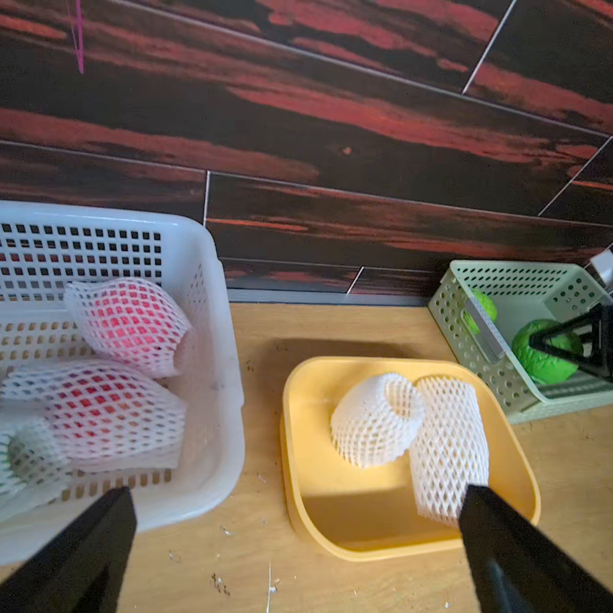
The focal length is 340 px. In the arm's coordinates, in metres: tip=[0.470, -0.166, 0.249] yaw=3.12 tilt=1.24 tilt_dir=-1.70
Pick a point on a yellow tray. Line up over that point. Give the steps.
Yellow tray: at (352, 507)
Spot straight below the gripper: (203, 599)
Offset right in the image ≈ 0.128 m
Offset up in the image ≈ 0.067 m
Image right, in the arm's axes = (cos(yaw), sin(yaw)) = (cos(3.12), sin(3.12)) = (-1.000, 0.022)
Image up, in the arm's axes = (-sin(yaw), cos(yaw)) = (-0.022, -1.000)
Move = offset right × image right + offset up × image up = 0.128 × (-1.000, 0.022) + 0.067 × (-0.022, -1.000) = (-0.129, -0.064) m
New position = tip + move = (0.470, -0.166) + (-0.129, -0.064) = (0.341, -0.230) m
Distance to move = √((-0.129)² + (-0.064)²) = 0.144 m
Lined up already (within 0.02 m)? 0.144 ≥ 0.02, so no
